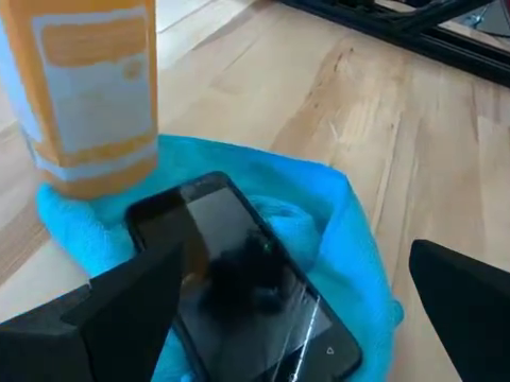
Direction to move the gripper sideways, away from the cloth at (301, 195): left.
On the horizontal axis of the image, the gripper is positioned relative to the phone at (260, 329) on the right.
For the phone at (260, 329) versus the cloth at (301, 195) in the camera frame, the vertical direction is down.
